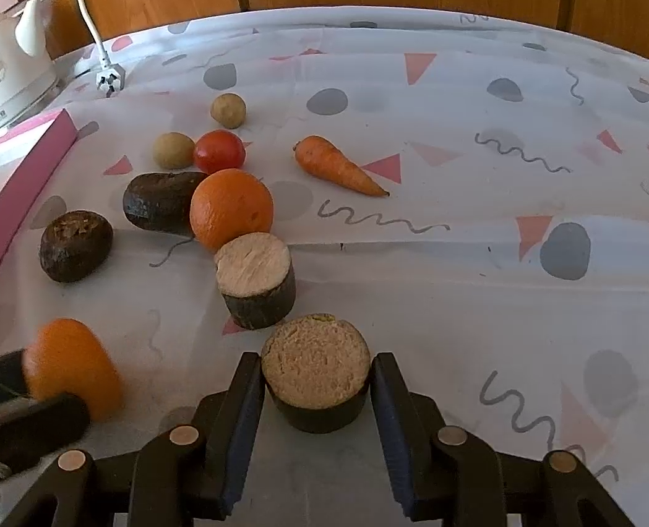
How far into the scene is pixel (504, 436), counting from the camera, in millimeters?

114 millimeters

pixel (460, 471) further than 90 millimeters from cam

No

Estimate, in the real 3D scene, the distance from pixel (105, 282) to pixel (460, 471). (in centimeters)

17.7 centimeters

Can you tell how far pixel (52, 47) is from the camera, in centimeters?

41.7 centimeters

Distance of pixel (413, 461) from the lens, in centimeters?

7.2 centimeters

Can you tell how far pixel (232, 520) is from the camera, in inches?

4.0 inches

